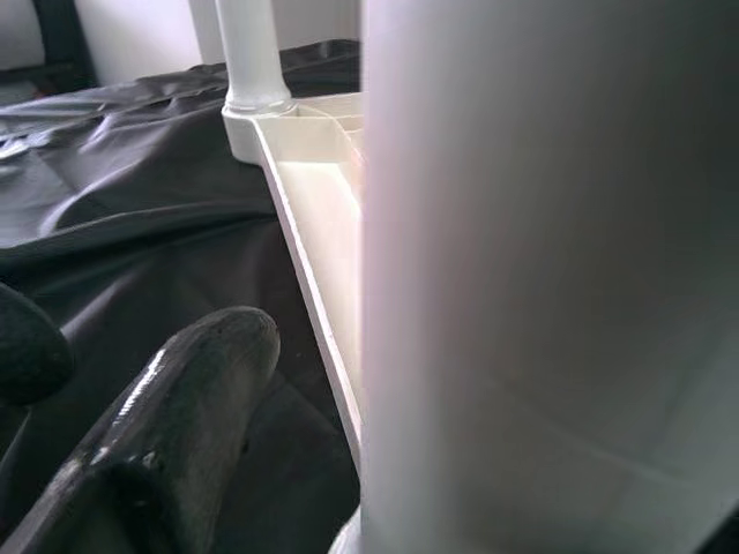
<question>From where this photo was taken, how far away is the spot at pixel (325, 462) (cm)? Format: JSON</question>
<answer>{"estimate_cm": 13.4}</answer>
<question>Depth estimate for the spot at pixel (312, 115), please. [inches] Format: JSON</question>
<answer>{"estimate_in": 11.9}</answer>
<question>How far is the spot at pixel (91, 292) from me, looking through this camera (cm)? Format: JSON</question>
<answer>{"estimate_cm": 21.4}</answer>
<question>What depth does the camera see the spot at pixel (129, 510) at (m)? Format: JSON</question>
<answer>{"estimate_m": 0.058}</answer>
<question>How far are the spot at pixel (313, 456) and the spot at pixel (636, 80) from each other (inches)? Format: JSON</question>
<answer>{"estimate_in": 4.9}</answer>
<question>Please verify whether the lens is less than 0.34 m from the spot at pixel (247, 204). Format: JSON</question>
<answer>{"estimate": true}</answer>
